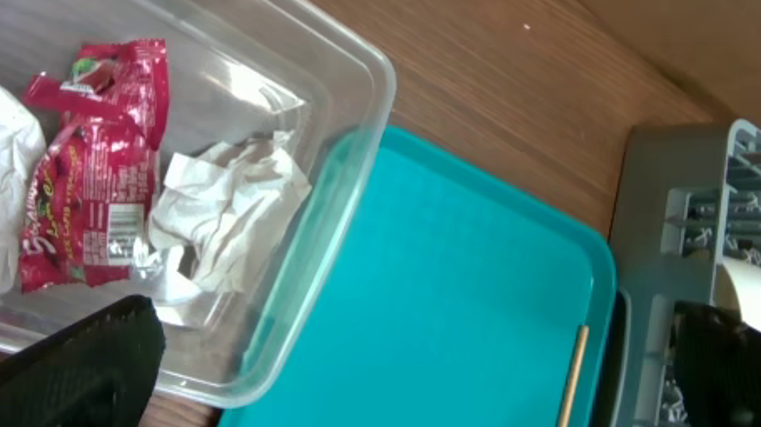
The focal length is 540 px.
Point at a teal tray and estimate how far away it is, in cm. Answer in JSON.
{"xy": [473, 276], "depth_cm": 43.0}
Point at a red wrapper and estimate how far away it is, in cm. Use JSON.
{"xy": [94, 189], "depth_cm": 28.6}
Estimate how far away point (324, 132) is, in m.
0.374
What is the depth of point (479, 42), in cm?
46.3
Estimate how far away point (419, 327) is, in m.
0.400
